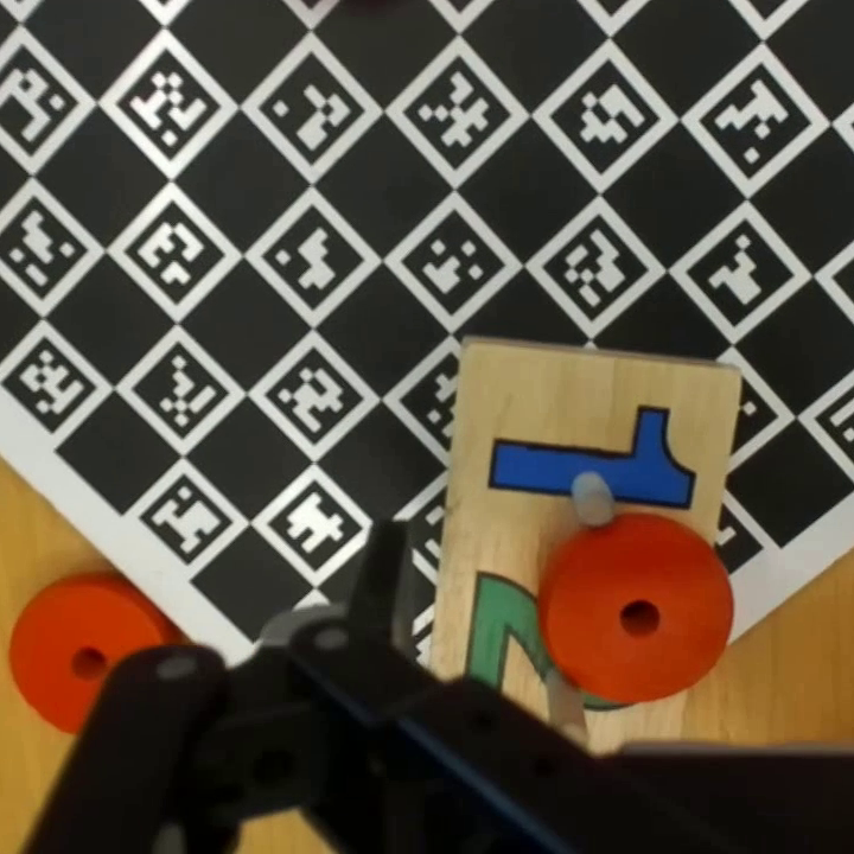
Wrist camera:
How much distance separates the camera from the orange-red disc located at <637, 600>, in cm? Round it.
I'd say 16 centimeters.
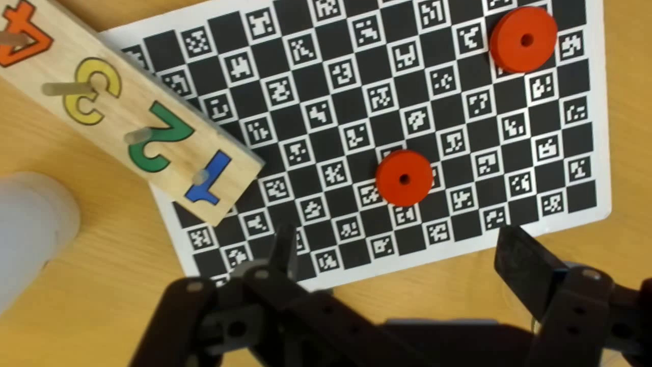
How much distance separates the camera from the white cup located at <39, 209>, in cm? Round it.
I'd say 22 centimeters.
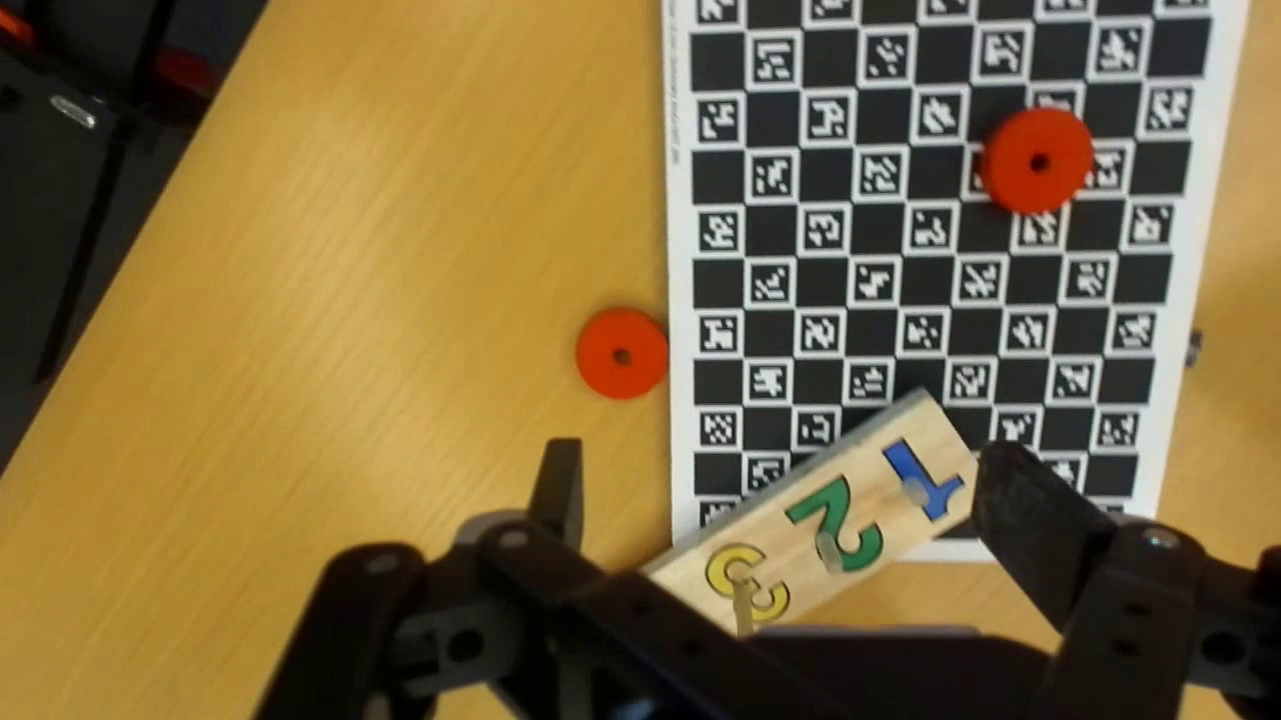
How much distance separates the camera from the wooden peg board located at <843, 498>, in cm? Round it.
I'd say 29 centimeters.
